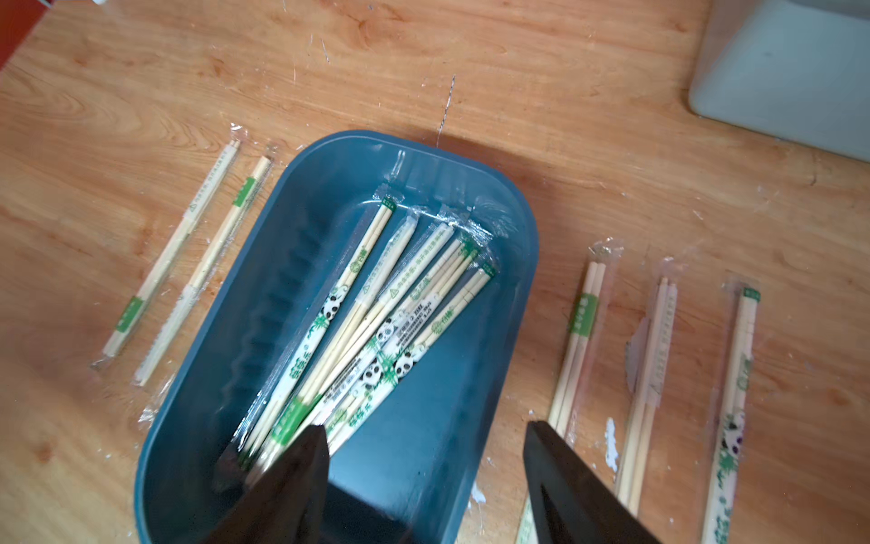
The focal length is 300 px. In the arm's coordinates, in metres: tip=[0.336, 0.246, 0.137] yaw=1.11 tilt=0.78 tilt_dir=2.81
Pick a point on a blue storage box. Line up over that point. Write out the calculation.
Blue storage box: at (403, 471)
Going straight down, the gripper lands at: (449, 401)
Gap right in the image ≈ -0.031 m
Gap up in the image ≈ -0.040 m
Image right, in the arm's axes = (cos(yaw), sin(yaw)) = (cos(1.11), sin(1.11)) = (0.445, 0.896)
Image up, in the arm's axes = (-sin(yaw), cos(yaw)) = (-0.896, 0.445)
Move = gap right × image right + gap up × image up = -0.031 × (0.445, 0.896) + (-0.040) × (-0.896, 0.445) = (0.022, -0.046) m
Target = tip + move = (0.336, 0.246) + (0.022, -0.046) = (0.358, 0.200) m
Distance to move = √(0.022² + (-0.046)²) = 0.051 m
Lined up to begin with (within 0.02 m)? 0.051 ≥ 0.02, so no
